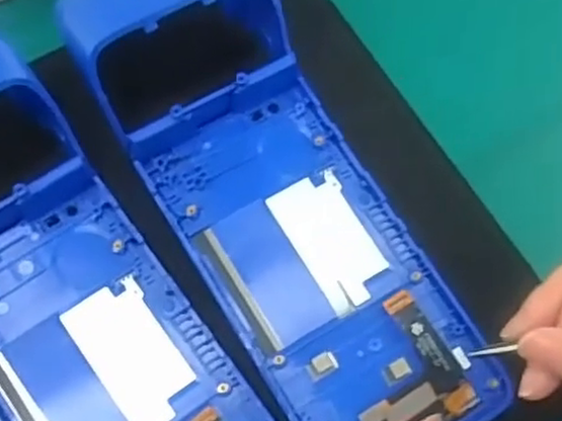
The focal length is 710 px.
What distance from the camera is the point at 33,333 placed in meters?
0.27

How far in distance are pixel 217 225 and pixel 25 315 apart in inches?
3.19

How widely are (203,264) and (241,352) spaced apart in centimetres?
3.8

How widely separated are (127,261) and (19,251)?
0.139ft

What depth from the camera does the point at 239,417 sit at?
0.840ft

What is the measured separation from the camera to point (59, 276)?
27.5 centimetres

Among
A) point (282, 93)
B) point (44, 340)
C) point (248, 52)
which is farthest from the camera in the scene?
point (248, 52)

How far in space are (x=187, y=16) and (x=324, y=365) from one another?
167 mm

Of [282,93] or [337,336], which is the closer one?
[337,336]

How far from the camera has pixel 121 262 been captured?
277 millimetres

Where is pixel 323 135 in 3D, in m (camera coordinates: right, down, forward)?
(0.018, -0.031, 0.300)

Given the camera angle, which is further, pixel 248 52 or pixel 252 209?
pixel 248 52

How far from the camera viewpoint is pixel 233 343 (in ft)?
0.88

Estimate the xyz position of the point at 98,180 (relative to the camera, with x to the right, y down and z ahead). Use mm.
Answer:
(-73, -12, 286)

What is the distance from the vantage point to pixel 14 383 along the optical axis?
260 millimetres

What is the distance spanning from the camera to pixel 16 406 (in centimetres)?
25.7

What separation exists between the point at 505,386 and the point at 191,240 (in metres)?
0.13

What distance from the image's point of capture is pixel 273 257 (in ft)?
0.93

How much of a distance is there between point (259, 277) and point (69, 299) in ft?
0.24

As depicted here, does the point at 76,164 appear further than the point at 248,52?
No

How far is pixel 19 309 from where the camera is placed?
10.61 inches

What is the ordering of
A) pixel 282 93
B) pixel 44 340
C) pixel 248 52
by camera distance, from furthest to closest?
pixel 248 52, pixel 282 93, pixel 44 340

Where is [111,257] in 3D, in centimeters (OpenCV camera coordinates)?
(-6.6, 1.9, 27.8)
